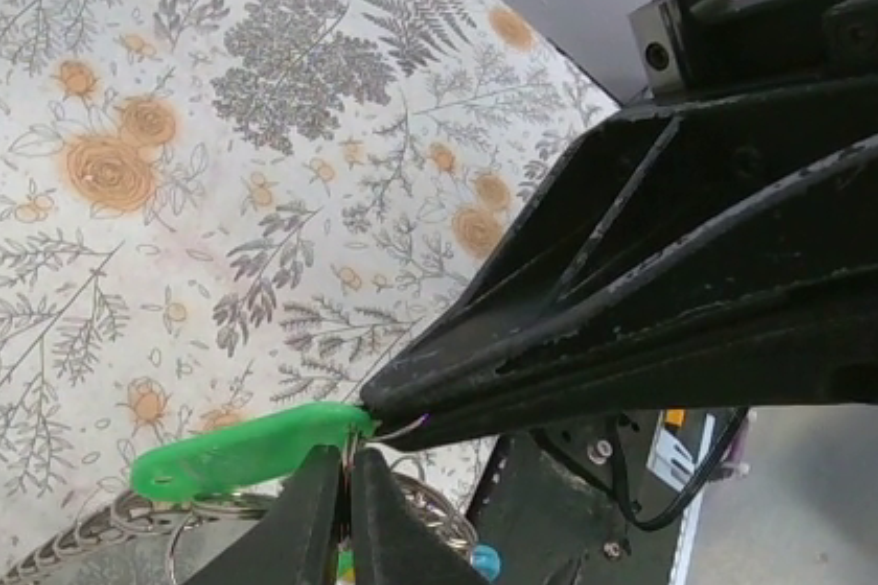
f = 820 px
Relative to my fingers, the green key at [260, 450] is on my left.
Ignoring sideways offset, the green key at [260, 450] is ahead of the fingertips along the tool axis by 8 mm.
